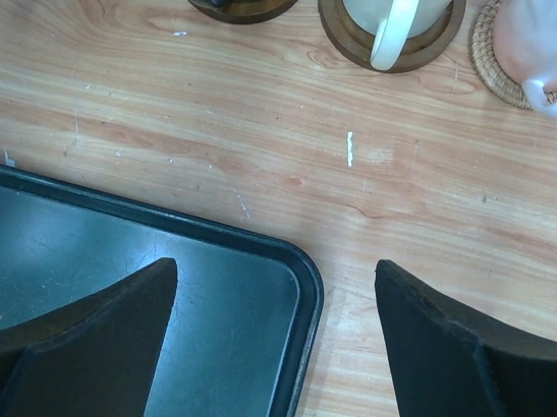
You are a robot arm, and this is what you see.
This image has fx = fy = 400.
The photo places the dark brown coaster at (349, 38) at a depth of 29.1 cm.
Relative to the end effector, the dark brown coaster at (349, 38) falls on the right.
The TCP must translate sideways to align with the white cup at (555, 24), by 16.1 cm right.
